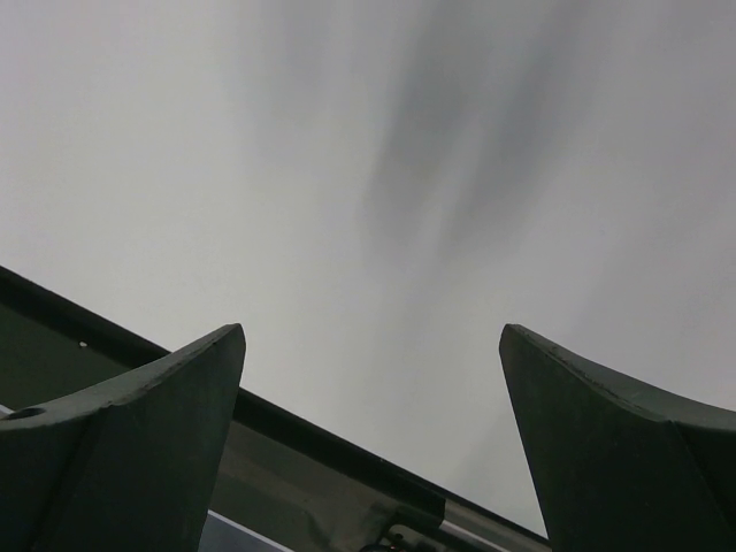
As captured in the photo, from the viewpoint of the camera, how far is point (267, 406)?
33.1 centimetres

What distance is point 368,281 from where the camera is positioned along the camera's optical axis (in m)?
0.283

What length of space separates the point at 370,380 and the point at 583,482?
0.735 ft

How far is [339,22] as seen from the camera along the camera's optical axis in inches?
8.63

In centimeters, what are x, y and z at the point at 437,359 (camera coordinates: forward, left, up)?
(29.7, -3.7, -4.8)

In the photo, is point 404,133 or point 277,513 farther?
point 277,513

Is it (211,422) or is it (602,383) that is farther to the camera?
(211,422)

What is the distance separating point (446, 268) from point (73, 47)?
262 millimetres

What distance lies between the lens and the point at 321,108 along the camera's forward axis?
0.240 metres

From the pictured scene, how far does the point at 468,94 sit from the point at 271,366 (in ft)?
0.724

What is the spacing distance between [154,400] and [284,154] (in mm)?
194

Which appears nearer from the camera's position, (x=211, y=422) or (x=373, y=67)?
(x=211, y=422)

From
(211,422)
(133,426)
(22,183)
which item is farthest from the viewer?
(22,183)

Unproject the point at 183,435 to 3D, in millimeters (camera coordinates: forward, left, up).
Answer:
(108, 48, -36)

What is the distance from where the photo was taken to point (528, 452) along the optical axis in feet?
0.432

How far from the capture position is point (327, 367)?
31.5cm

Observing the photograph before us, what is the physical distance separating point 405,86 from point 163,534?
0.689 ft

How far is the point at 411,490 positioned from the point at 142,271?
0.839ft

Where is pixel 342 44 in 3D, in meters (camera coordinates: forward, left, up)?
(0.223, 0.020, 0.123)

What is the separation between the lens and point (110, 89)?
10.54 inches

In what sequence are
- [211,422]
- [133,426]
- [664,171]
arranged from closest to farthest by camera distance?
[133,426] → [211,422] → [664,171]

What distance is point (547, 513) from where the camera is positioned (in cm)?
11.7

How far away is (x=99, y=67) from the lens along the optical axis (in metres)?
0.264
